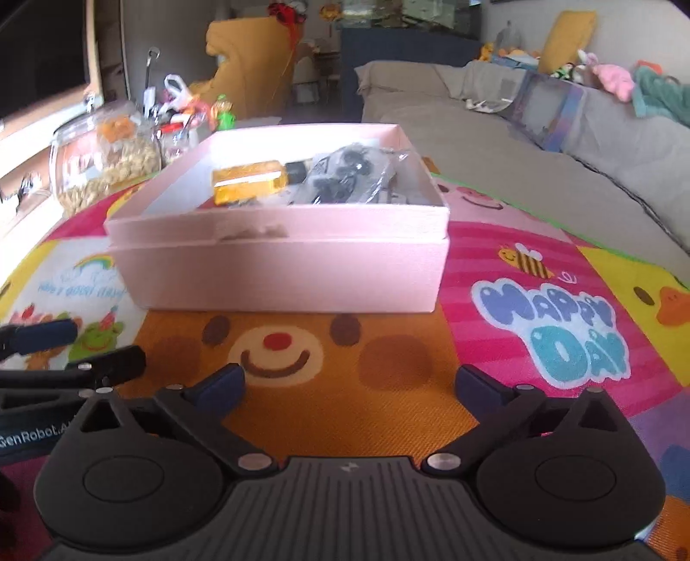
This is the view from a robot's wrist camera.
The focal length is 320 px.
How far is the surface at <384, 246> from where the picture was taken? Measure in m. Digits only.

0.158

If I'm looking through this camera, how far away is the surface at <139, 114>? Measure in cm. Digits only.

50.6

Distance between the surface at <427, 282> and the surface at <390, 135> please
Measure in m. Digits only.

0.195

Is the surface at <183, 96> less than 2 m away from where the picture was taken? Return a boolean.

true

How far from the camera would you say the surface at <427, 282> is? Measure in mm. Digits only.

172

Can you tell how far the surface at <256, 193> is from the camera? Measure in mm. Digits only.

254

